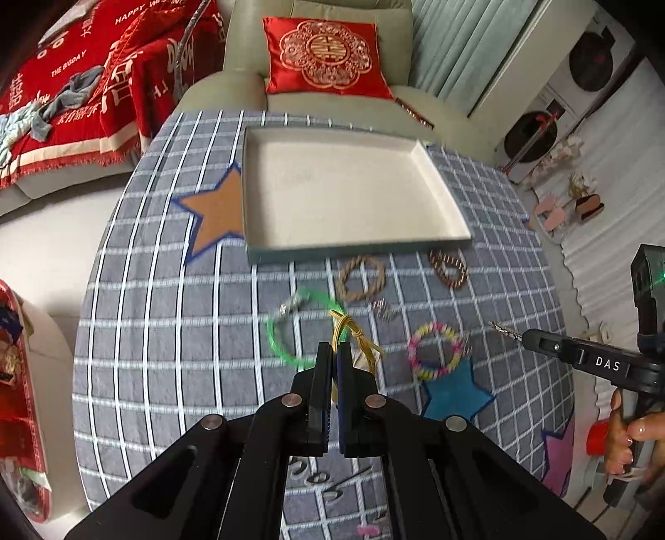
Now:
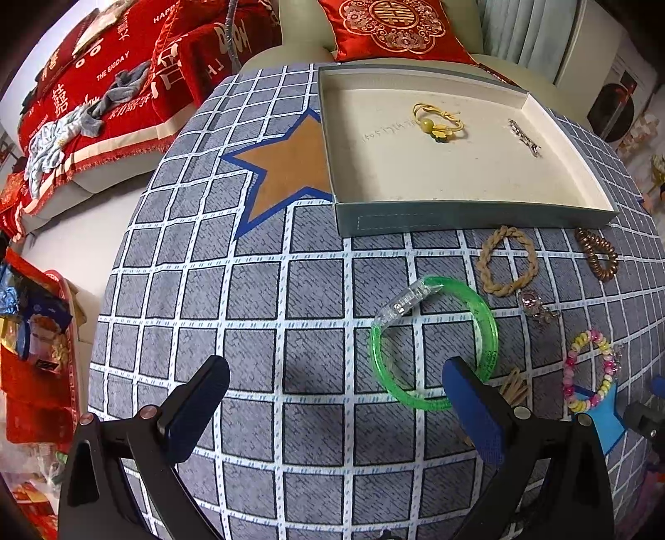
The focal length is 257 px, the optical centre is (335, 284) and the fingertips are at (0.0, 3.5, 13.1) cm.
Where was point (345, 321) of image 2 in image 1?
[252, 316]
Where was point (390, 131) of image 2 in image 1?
[295, 181]
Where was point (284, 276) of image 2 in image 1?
[216, 290]
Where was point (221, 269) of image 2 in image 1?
[176, 286]
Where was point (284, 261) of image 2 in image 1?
[216, 280]
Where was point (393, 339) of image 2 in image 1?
[281, 327]
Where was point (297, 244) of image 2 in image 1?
[224, 269]
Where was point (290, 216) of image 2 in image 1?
[219, 250]
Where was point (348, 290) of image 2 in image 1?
[254, 298]
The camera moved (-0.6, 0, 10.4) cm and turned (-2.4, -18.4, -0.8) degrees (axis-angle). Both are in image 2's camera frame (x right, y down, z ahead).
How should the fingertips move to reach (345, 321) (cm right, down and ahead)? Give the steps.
In image 1: (252, 316)
Lens distortion: too large to triangulate
Depth by eye ≈ 14.4 cm
Right of the camera = (x - centre x) · depth / focal length = (345 - 335) · 14.4 / 257 = 0.6 cm
Down from the camera = (y - centre y) · depth / focal length = (321 - 284) · 14.4 / 257 = 2.1 cm
Offset = (right, down, depth) - fingertips = (0.6, 2.1, 14.4) - (0.0, 3.5, 13.1) = (0.6, -1.4, 1.3) cm
Between the fingers? no
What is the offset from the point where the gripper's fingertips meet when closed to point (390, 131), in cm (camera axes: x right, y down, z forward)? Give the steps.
In image 1: (295, 181)
Lens distortion: too large to triangulate
Depth by eye ≈ 19.5 cm
Right of the camera ≈ 4.9 cm
Down from the camera ≈ -13.6 cm
Offset = (right, down, depth) - fingertips = (4.9, -13.6, 19.5) - (0.0, 3.5, 13.1) = (4.9, -17.1, 6.4) cm
Between the fingers? no
